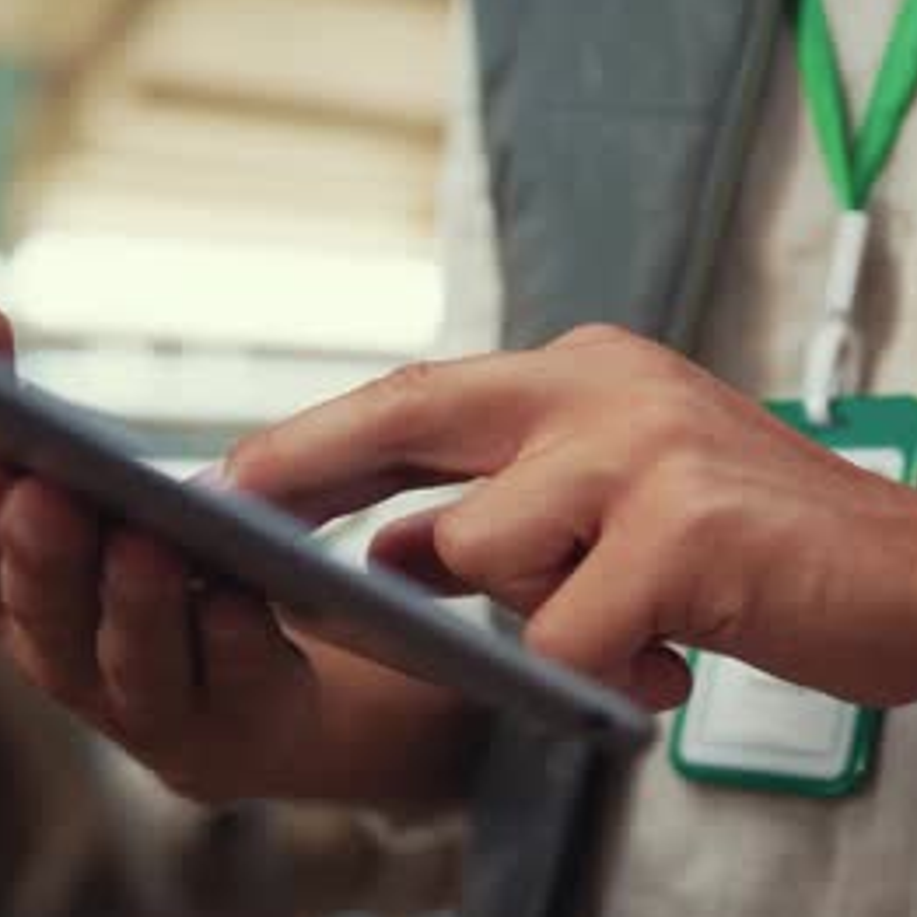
[request] Report the longest visible dimension of the id badge holder.
[reply] about 122 mm
[request] Can I get the width of the id badge holder?
[reply] about 57 mm
[request] Judging from the image, how far is the id badge holder at (768,705) from the black tablet computer at (145,495)?
[reply] about 243 mm
